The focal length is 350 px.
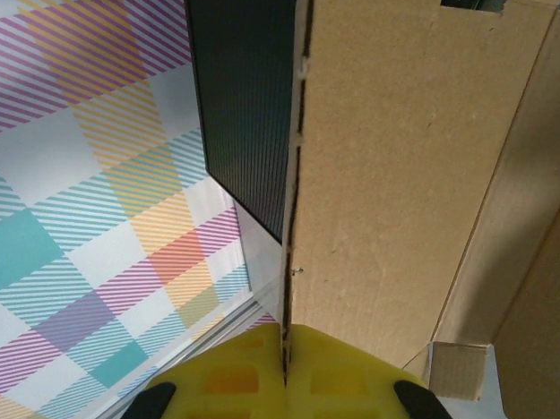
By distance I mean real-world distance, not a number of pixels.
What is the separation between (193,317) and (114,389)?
0.20 metres

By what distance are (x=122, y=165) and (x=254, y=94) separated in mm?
242

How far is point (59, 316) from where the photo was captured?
494 mm

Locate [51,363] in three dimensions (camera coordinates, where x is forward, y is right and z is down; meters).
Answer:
(0.530, -0.350, 0.236)

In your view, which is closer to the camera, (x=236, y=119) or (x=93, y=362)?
(x=236, y=119)

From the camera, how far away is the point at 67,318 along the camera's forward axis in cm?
50.5

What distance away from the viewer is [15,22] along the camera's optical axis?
29.6cm

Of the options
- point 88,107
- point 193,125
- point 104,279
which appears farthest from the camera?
point 104,279

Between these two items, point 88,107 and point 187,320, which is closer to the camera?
point 88,107

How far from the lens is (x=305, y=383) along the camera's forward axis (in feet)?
0.22

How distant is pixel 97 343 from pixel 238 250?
0.957 feet

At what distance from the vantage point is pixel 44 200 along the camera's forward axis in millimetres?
392

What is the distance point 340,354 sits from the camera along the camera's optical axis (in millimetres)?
74

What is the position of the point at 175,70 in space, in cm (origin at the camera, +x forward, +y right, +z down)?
(41.3, -12.3, -16.4)

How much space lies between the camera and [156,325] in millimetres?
659

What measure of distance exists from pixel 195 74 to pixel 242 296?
598mm

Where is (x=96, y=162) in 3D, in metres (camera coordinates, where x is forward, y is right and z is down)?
(0.409, -0.215, -0.055)

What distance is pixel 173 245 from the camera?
22.54 inches

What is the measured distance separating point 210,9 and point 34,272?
0.38 meters

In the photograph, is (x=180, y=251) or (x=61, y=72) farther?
(x=180, y=251)

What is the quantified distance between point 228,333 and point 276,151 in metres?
0.63

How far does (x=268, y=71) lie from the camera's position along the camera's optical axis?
24.2 cm

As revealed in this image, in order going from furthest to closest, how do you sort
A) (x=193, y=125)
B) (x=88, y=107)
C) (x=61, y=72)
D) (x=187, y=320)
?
1. (x=187, y=320)
2. (x=193, y=125)
3. (x=88, y=107)
4. (x=61, y=72)
